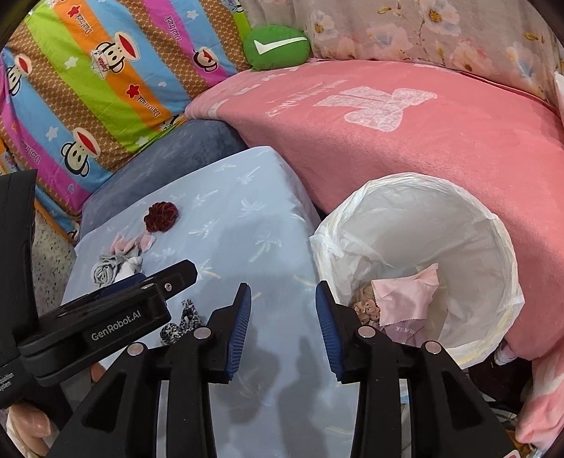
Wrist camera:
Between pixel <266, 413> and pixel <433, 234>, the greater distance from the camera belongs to pixel <433, 234>.
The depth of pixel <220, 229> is 33.7 cm.
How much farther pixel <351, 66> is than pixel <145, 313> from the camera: 59.1 cm.
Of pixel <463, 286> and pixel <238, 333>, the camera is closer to pixel <238, 333>.
